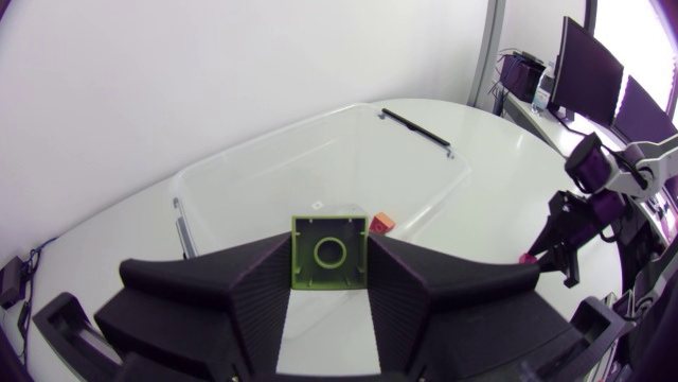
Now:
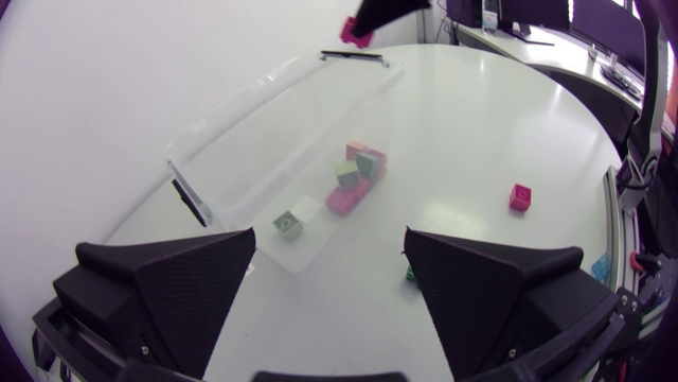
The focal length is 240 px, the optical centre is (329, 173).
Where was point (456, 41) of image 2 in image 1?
[500, 108]
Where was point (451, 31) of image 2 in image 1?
[499, 96]
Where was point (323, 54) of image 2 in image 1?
[383, 113]
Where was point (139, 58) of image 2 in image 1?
[175, 38]
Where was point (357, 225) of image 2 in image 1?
[361, 309]
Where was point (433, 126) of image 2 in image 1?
[465, 214]
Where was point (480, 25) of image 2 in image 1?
[530, 101]
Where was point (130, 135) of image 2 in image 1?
[144, 118]
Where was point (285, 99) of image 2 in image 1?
[325, 150]
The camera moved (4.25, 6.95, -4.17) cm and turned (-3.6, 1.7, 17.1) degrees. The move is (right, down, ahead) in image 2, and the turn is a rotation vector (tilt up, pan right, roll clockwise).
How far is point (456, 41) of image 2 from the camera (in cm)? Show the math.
Match in image 1: (500, 108)
Lens distortion: too large to triangulate
Depth by eye ≈ 117.4 cm
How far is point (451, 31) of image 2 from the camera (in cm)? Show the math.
Match in image 1: (499, 96)
Lens distortion: too large to triangulate
Depth by eye ≈ 111.5 cm
